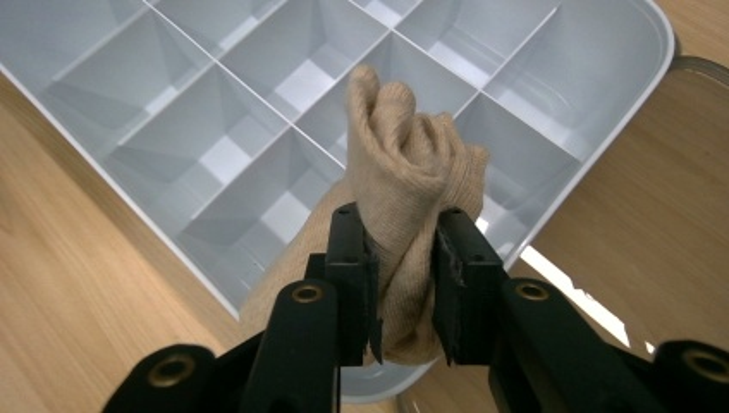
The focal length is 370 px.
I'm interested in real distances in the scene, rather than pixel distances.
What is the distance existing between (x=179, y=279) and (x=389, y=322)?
0.18 metres

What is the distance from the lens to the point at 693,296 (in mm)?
213

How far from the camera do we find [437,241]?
91 mm

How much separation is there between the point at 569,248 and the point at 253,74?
0.23 meters

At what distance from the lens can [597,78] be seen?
8.70 inches

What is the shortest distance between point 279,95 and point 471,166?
197mm

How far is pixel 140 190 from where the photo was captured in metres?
0.19

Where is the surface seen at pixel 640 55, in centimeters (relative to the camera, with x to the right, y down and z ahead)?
(14.4, -7.9, 19.2)

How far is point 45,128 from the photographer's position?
0.882ft

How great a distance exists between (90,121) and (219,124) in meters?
0.08

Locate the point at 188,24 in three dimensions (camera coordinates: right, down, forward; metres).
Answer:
(-0.118, -0.124, 0.251)

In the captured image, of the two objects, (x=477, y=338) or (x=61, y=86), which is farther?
(x=61, y=86)

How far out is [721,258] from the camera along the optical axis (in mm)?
217

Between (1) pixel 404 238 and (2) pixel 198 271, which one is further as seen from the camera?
(2) pixel 198 271

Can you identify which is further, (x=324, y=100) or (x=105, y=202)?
(x=105, y=202)

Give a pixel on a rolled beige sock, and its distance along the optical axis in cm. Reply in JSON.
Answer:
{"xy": [413, 181], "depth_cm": 8.2}

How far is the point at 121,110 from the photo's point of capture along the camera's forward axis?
25.1cm

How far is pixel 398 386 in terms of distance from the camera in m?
0.14
